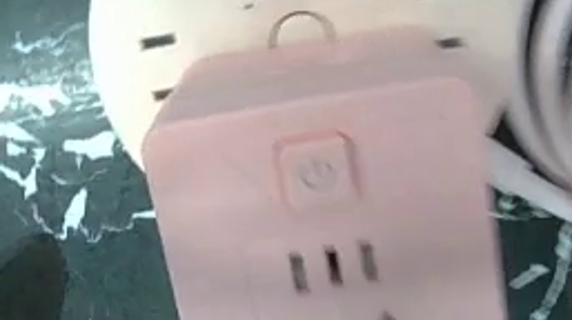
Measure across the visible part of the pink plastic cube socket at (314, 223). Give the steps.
Actual size ≈ 5.7 cm
Edges: (163, 246), (489, 198)
Size in pixels = √((489 - 163)² + (246 - 198)²) = 330 px
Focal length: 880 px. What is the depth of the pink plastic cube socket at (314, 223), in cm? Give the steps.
Depth = focal length × actual size / size in pixels = 880 × 5.7 / 330 = 15.2 cm
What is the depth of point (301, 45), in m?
0.199
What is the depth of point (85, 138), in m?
0.240
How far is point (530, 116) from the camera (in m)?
0.230
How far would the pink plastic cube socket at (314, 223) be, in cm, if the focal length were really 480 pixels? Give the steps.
Depth = focal length × actual size / size in pixels = 480 × 5.7 / 330 = 8.3 cm
